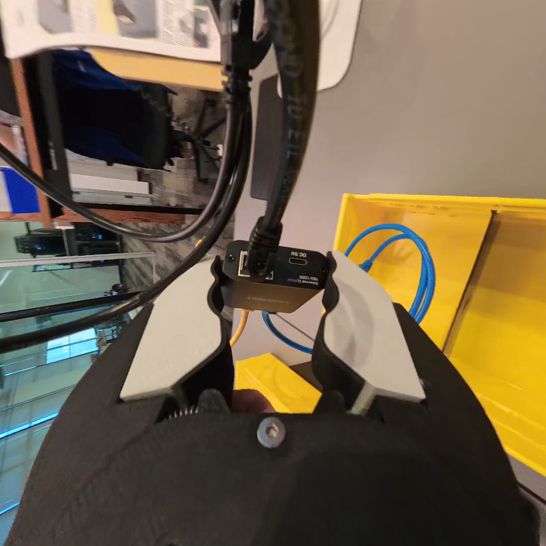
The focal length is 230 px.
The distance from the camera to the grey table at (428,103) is 12 inches.
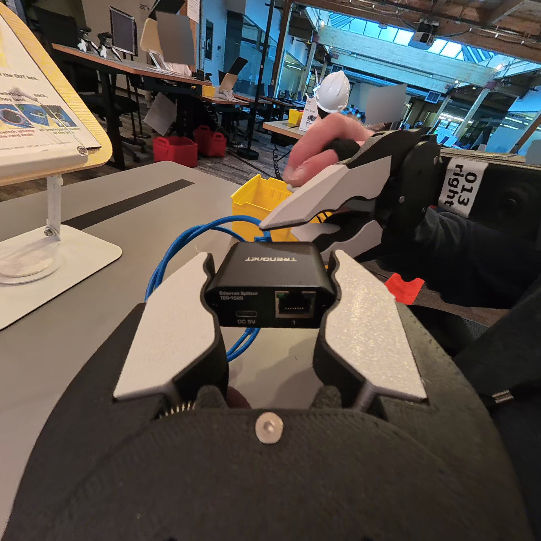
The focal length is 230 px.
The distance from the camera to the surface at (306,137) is 7 inches.
